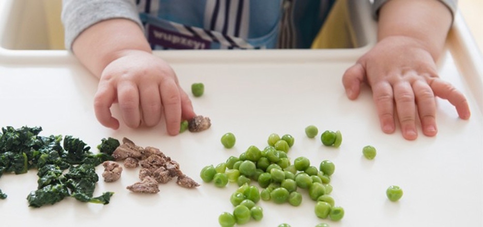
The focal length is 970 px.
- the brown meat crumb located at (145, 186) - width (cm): 1
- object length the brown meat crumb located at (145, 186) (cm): 2
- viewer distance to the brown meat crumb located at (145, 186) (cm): 55
